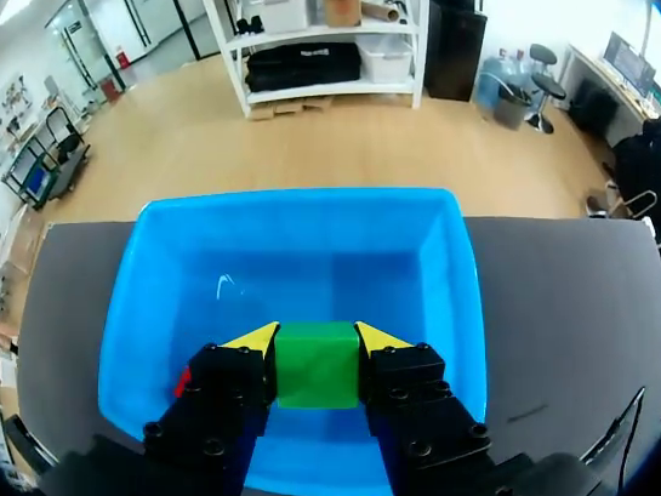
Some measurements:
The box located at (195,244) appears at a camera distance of 19 centimeters.
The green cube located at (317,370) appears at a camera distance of 9 centimeters.
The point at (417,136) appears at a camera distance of 128 centimeters.
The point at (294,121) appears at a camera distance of 142 centimeters.
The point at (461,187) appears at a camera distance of 111 centimeters.
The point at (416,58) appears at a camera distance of 113 centimeters.
